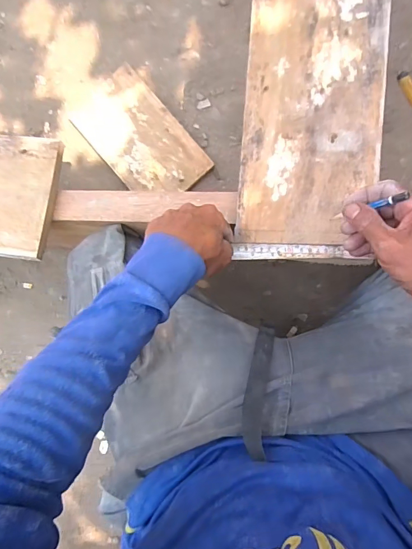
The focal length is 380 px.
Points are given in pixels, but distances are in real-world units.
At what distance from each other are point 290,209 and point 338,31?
228 mm

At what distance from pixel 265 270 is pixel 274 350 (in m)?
0.27

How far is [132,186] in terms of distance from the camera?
822mm

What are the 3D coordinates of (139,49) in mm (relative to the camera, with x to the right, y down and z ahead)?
(-142, -486, 850)

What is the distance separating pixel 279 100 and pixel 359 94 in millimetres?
97

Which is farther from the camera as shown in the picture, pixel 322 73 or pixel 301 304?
pixel 301 304

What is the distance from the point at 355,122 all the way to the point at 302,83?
3.31 inches

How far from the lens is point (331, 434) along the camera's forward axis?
18.55 inches

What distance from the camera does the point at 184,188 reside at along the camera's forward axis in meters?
0.81

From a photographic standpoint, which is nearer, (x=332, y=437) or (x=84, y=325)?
(x=84, y=325)

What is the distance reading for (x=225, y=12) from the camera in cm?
82.5

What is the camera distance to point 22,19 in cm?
88.2

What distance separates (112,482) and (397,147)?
77.5cm

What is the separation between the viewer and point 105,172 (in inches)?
32.61

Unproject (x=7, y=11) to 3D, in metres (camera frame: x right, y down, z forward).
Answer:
(-0.439, -0.583, 0.883)

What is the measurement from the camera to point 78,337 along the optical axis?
328 mm

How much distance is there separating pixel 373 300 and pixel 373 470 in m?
0.23

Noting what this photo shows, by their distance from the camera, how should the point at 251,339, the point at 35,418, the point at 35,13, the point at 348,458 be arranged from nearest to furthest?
the point at 35,418
the point at 348,458
the point at 251,339
the point at 35,13

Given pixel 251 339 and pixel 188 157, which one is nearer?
pixel 251 339

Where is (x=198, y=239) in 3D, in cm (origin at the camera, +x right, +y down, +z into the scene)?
(-0.8, -3.5, 39.2)

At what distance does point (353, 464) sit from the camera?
0.44 meters

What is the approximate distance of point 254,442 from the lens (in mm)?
408

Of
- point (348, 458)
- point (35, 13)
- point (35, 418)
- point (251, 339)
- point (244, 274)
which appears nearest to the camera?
point (35, 418)
